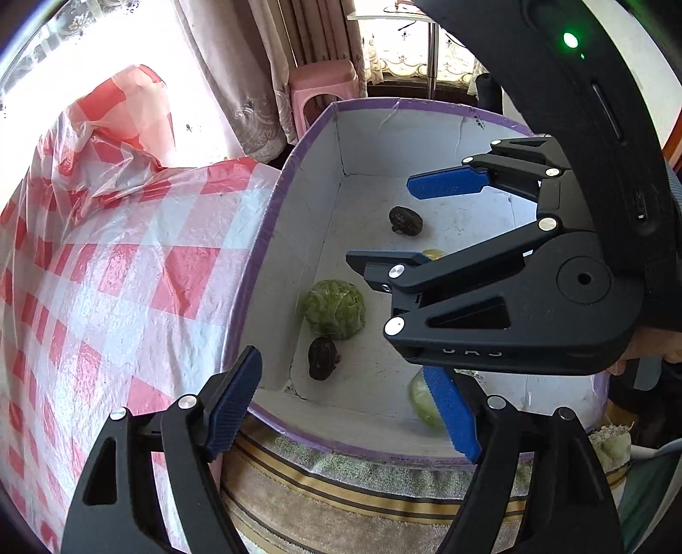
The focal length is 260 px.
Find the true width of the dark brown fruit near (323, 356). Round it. approx. 3 cm
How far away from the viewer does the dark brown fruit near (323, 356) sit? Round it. approx. 22 cm
